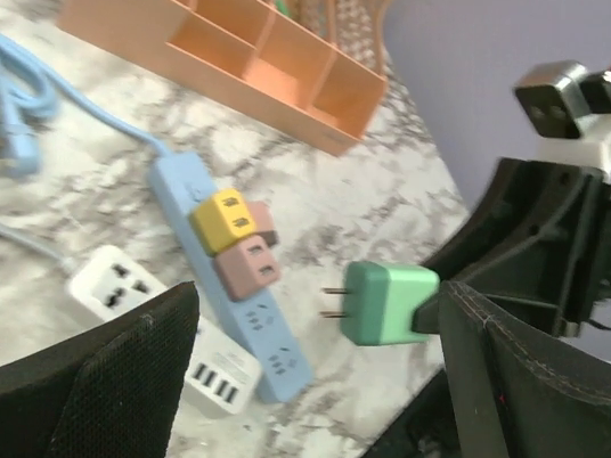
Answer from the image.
If this image had been mistakenly mirrored left-to-right, on which side of the white power strip near (111,286) would the teal plug near (385,292) appear, left or right?
a) left
b) right

a

From the camera's view, to catch the teal plug near (385,292) before it topples sideways into the white power strip near (111,286), put the support on its right or left side?
a) right
b) left

b

